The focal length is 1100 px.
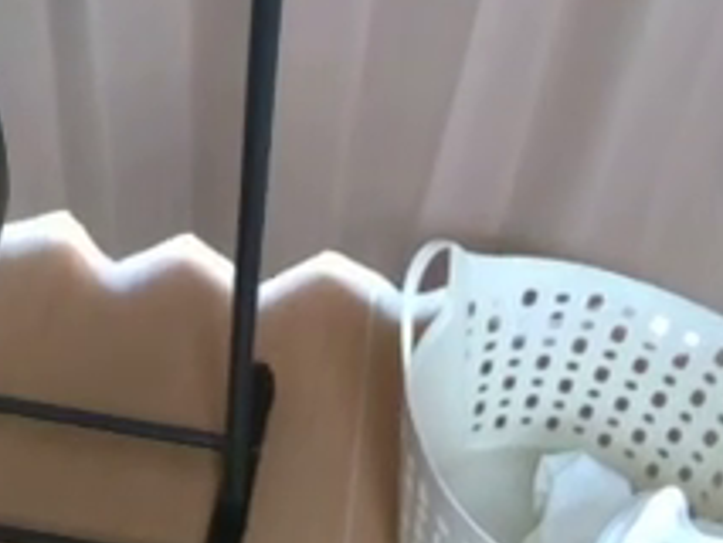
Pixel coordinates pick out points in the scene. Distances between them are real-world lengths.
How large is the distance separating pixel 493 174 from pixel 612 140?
0.155 m

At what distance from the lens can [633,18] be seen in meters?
1.209

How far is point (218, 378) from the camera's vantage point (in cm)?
143.8

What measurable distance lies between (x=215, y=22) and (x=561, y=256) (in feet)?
1.869

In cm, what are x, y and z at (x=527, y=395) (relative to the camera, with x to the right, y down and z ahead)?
(19.2, 14.2, 128.7)

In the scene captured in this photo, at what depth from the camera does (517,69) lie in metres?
1.274

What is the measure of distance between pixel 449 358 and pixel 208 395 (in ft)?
1.297

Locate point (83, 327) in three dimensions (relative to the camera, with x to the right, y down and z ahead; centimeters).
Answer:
(-37.6, 7.4, 146.9)

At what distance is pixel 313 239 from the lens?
4.963 ft

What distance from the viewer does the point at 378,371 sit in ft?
4.877

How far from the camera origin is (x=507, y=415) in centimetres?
129.7

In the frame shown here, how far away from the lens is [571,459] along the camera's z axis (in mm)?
1326

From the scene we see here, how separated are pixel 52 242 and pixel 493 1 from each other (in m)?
0.734

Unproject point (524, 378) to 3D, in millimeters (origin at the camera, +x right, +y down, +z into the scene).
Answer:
(186, 120, 1268)

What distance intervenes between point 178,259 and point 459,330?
565mm

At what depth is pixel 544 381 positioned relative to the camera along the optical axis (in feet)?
4.199

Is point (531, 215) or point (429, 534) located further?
point (531, 215)

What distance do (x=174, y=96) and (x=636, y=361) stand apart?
0.639m

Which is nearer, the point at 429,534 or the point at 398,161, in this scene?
the point at 429,534

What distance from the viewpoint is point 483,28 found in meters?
1.234
